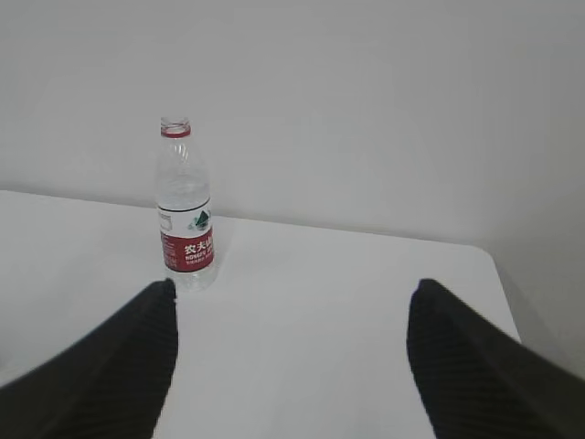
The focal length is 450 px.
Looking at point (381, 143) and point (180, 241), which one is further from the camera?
point (381, 143)

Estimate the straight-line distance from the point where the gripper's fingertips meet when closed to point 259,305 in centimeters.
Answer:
45.0

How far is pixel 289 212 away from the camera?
72.0 cm

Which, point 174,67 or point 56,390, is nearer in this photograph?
point 56,390

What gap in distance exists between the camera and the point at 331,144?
643mm

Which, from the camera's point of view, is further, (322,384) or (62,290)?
(62,290)

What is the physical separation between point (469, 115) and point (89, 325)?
0.532 m

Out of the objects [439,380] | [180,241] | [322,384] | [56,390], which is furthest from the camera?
[180,241]

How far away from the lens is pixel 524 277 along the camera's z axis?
706 mm

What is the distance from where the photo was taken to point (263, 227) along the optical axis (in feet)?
2.301

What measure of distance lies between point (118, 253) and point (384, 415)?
1.345 feet

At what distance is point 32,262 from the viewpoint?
0.608 metres

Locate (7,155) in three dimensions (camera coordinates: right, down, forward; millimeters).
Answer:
(-482, -79, 760)

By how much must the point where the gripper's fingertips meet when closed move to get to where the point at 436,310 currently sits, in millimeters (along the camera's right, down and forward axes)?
(33, -1, -21)

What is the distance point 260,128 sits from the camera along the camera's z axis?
0.649m

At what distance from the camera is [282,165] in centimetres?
67.5

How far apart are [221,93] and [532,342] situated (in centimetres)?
65.8

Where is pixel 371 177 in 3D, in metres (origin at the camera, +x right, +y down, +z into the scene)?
(0.113, -0.037, 0.660)

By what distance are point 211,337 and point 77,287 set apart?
0.196m

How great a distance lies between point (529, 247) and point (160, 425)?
558 mm

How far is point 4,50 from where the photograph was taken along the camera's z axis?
2.152 ft

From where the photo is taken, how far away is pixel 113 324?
9.3 cm

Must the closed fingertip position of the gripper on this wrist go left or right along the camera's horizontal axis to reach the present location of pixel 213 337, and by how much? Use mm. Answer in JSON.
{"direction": "left", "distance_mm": 91}

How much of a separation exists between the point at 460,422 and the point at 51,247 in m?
0.664

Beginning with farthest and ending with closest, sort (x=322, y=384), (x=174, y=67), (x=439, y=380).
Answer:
(x=174, y=67)
(x=322, y=384)
(x=439, y=380)

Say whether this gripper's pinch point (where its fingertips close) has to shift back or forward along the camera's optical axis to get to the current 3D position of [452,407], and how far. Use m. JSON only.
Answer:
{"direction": "back", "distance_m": 0.027}

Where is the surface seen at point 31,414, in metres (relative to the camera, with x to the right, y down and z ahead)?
(-0.037, 0.030, 0.063)
